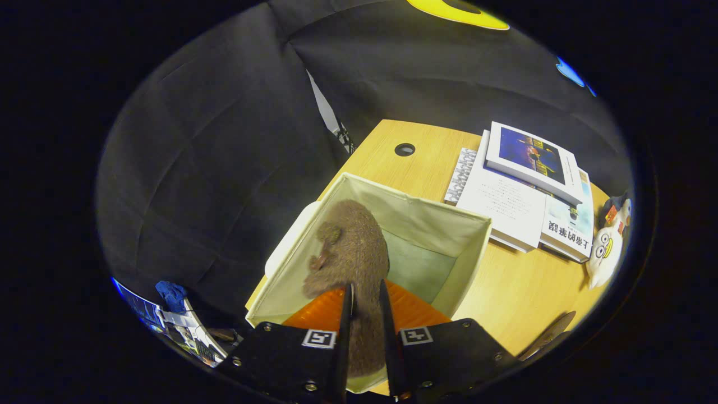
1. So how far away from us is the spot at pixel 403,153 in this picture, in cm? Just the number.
46.2
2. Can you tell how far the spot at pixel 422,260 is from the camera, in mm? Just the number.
286
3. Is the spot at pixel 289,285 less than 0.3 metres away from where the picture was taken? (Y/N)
Y
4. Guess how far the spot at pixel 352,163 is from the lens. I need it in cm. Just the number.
49.0
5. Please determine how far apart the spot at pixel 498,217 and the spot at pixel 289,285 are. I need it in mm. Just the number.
328
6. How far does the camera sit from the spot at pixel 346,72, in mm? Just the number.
446
